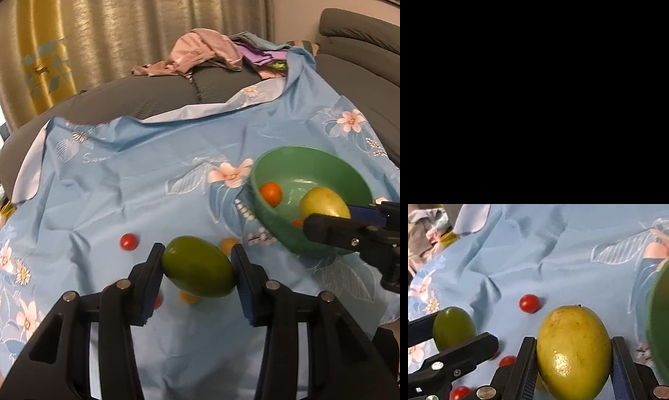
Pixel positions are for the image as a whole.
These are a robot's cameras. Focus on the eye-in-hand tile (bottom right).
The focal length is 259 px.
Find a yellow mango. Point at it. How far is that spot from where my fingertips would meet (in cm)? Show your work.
Where the fingertips would meet: at (576, 348), depth: about 12.9 cm
Yellow mango: at (572, 361), depth: about 10.2 cm
Forward = object depth - fingertip depth = 10.2 - 12.9 = -2.7 cm
Right of the fingertips: about -0.2 cm
Down from the fingertips: about -0.2 cm
Distance = sqrt(forward^2 + right^2 + down^2) = sqrt((-2.7)^2 + (-0.2)^2 + (-0.2)^2) = 2.7 cm
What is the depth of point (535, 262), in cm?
40.7
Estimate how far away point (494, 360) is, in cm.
32.8
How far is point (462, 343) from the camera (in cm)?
14.4
